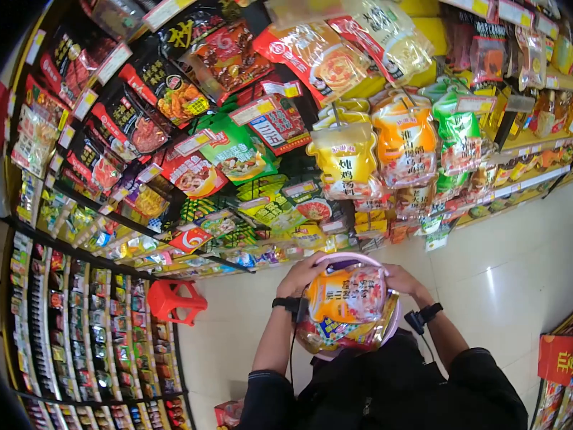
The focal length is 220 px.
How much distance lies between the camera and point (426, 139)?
0.395 meters

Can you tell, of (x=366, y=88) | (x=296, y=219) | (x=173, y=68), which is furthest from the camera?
(x=296, y=219)

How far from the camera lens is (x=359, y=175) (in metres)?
0.440

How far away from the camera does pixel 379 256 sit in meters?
1.380

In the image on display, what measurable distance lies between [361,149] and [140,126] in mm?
506

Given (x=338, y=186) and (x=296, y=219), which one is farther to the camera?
(x=296, y=219)

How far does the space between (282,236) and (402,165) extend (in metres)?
0.754

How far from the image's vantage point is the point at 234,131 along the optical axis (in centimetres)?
53.8

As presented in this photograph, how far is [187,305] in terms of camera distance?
1.641m

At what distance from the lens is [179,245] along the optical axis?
106.1 cm

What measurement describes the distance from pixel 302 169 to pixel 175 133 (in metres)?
0.448

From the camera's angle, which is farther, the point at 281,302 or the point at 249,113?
the point at 281,302

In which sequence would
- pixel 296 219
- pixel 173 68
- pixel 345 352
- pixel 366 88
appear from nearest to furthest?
pixel 173 68 → pixel 366 88 → pixel 345 352 → pixel 296 219

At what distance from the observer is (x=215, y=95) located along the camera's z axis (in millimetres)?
440

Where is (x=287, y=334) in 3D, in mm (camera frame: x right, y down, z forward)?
(-2, 271, 450)

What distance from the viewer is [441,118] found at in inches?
13.94

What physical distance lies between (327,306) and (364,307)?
0.323 feet

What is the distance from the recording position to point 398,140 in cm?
40.5

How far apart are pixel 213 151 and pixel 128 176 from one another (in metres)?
0.463

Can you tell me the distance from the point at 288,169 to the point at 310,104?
1.219ft

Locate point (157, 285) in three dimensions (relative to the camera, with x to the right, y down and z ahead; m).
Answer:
(-1.080, 0.565, 1.537)

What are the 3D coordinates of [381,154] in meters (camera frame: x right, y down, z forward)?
(0.210, -0.137, 0.446)

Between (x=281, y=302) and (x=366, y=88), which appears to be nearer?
(x=366, y=88)
